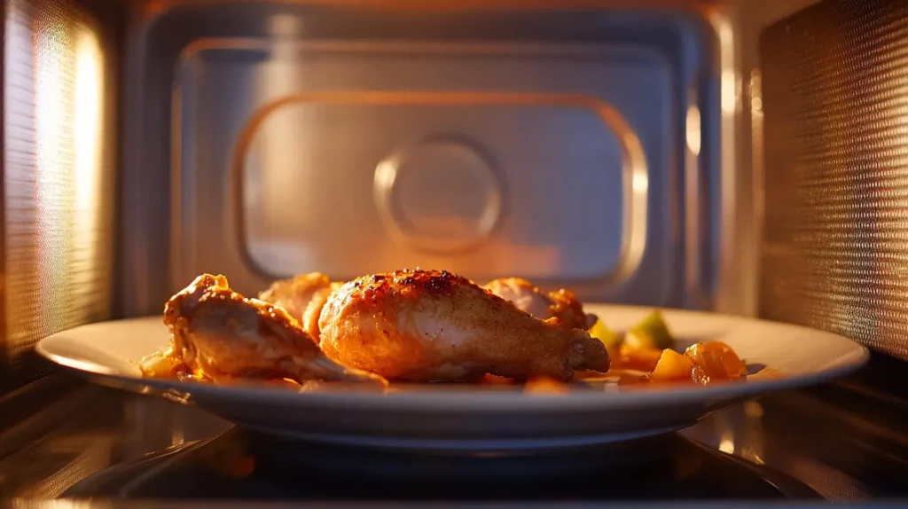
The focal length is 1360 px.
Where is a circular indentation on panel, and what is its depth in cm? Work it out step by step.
Pixel: (440, 195)
Opposite edges: (374, 184), (503, 207)
Size in the image = √((503 − 374)² + (207 − 184)²) = 131 px
True size ≈ 6.4 cm
Distance = focal length × true size ÷ size in the image = 1360 × 6.4 ÷ 131 = 66.4 cm
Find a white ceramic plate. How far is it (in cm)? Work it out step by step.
Pixel: (462, 400)
Opposite edges: (49, 356), (863, 362)
Size in the image = √((863 − 49)² + (362 − 356)²) = 814 px
True size ≈ 25.2 cm
Distance = focal length × true size ÷ size in the image = 1360 × 25.2 ÷ 814 = 42.1 cm
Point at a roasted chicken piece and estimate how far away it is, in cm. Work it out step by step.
Pixel: (447, 332)
Opposite edges: (322, 313), (607, 354)
Size in the image = √((607 − 322)² + (354 − 313)²) = 288 px
True size ≈ 10.3 cm
Distance = focal length × true size ÷ size in the image = 1360 × 10.3 ÷ 288 = 48.6 cm
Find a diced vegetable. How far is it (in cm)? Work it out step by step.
Pixel: (715, 363)
Opposite edges: (684, 355), (747, 369)
Size in the image = √((747 − 684)² + (369 − 355)²) = 65 px
True size ≈ 2.3 cm
Distance = focal length × true size ÷ size in the image = 1360 × 2.3 ÷ 65 = 48.1 cm
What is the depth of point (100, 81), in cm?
59.8
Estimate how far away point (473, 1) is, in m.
0.65
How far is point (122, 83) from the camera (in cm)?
62.6
